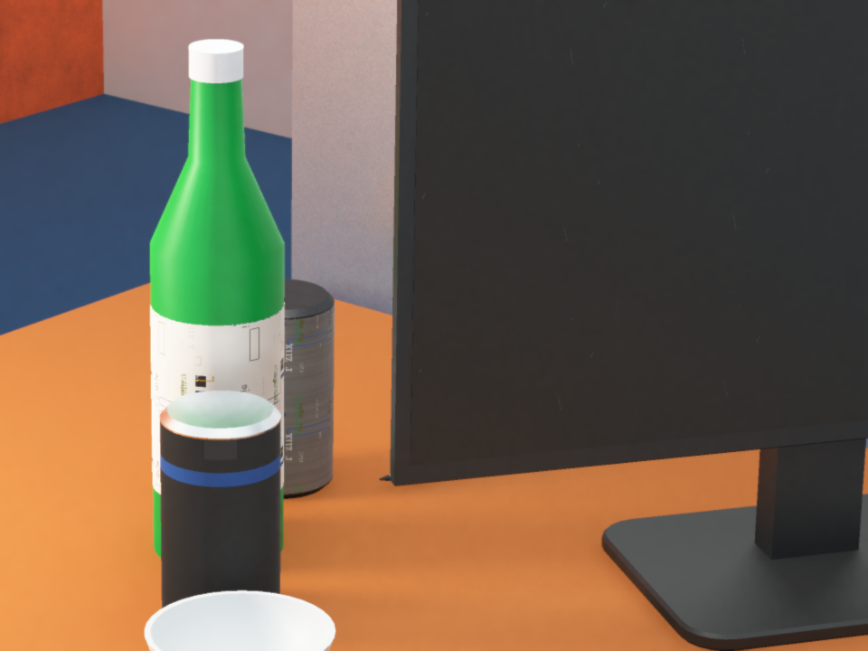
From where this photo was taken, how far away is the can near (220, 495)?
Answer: 5.5 ft
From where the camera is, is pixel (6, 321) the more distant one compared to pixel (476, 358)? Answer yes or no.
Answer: Yes
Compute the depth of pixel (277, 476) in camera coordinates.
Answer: 5.6 ft
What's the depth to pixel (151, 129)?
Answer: 17.4 ft
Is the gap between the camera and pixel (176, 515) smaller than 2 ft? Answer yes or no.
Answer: No
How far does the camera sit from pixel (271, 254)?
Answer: 5.8 ft
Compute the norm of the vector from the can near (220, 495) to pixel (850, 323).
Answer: 1.2 ft
